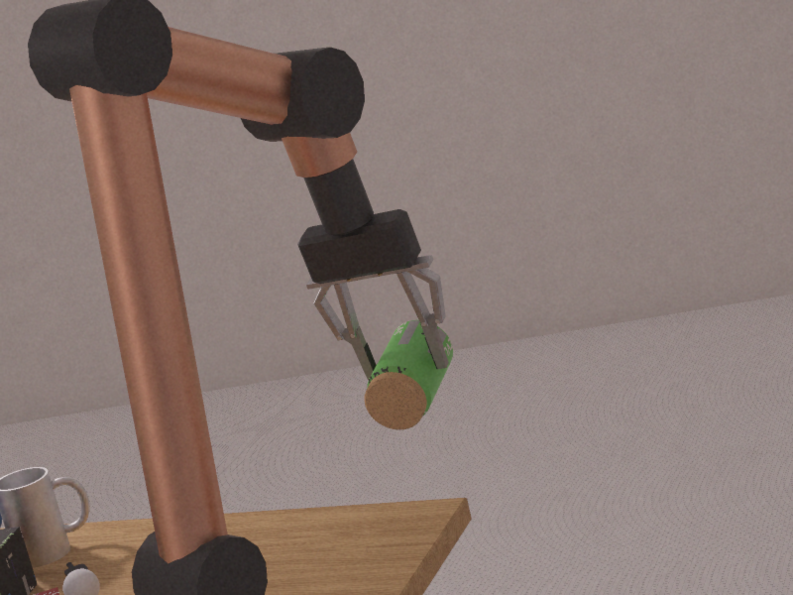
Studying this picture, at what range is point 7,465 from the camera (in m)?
5.246

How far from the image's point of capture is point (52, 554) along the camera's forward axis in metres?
1.978

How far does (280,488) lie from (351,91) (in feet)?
10.115

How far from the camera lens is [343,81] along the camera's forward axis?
1.539 metres

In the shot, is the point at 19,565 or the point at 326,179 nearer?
the point at 326,179

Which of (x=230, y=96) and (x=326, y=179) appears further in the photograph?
(x=326, y=179)

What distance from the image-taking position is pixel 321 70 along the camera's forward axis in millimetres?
1519

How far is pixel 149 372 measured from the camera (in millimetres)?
1421

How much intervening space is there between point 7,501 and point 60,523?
7.3 centimetres

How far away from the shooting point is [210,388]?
18.129ft

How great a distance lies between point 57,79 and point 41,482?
714mm

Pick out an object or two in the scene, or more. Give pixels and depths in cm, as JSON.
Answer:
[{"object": "mug", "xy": [40, 513], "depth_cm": 196.4}]

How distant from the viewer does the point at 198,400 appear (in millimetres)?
1448

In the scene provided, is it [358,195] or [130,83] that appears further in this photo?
[358,195]

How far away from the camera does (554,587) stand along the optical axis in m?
3.608

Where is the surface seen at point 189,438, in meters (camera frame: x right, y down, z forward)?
(-0.178, 0.122, 1.438)

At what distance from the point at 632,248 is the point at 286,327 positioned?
1.145 meters

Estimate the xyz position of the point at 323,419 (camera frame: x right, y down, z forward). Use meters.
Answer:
(-0.218, 0.367, 4.996)
